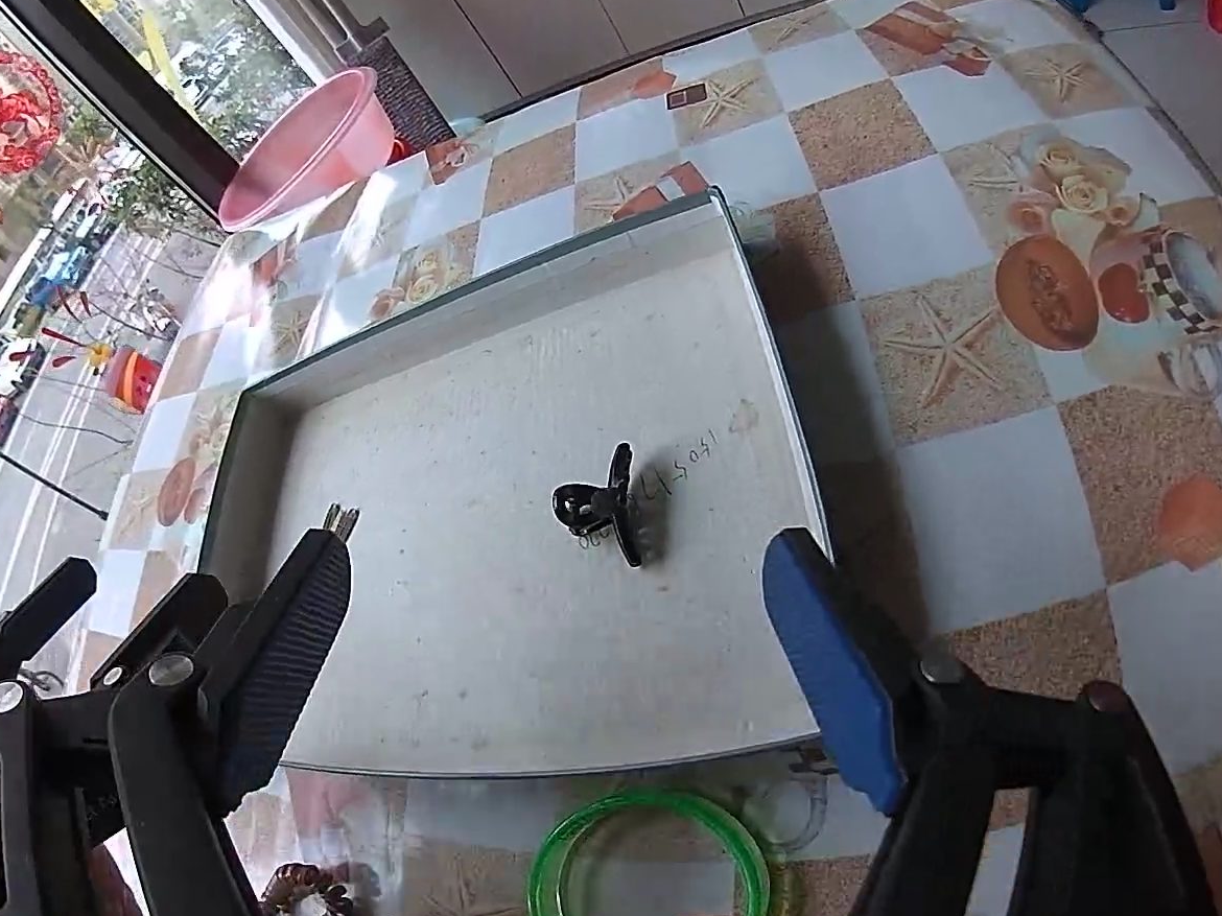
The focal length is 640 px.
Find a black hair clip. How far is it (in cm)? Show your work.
Pixel: (585, 509)
Edge pixels: (555, 511), (630, 504)
Span in the image = sqrt((630 - 555)**2 + (511 - 504)**2) = 75 px
Physical span ~ 2.8 cm
Distance = focal length * physical span / span in the image = 640 * 2.8 / 75 = 23.9 cm
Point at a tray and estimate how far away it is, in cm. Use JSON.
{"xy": [493, 646], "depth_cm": 22.4}
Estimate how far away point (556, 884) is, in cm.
16.1
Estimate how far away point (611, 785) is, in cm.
17.9
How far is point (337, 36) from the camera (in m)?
1.30
